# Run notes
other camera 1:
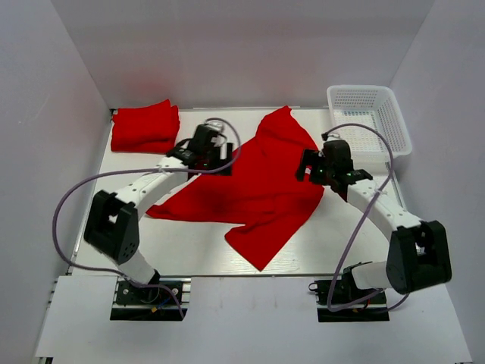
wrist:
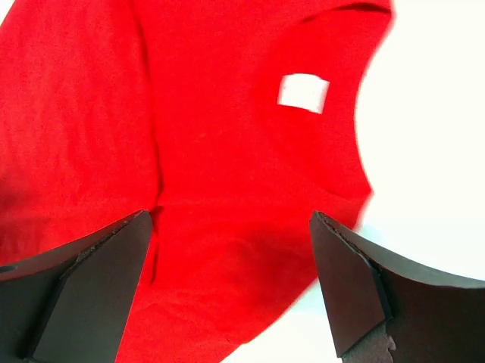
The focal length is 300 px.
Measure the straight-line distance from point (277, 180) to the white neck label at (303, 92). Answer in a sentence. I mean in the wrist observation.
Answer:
The real-world distance between point (277, 180) and the white neck label at (303, 92) is approximately 7.2cm.
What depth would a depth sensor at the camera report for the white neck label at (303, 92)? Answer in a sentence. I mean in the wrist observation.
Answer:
The white neck label at (303, 92) appears at a camera distance of 23.1cm.
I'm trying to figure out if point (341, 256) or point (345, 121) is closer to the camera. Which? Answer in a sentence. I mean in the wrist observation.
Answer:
Comparing point (341, 256) and point (345, 121), the smaller distance from the camera belongs to point (341, 256).
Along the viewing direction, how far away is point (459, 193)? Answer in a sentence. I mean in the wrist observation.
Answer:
The distance between the lens and point (459, 193) is 21.1cm.
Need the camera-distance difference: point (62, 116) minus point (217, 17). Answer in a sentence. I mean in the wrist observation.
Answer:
Taking point (217, 17) as the reference, point (62, 116) is farther away by 5.0cm.
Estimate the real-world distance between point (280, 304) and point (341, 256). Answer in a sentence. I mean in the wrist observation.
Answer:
The distance separating point (280, 304) and point (341, 256) is roughly 16.5cm.
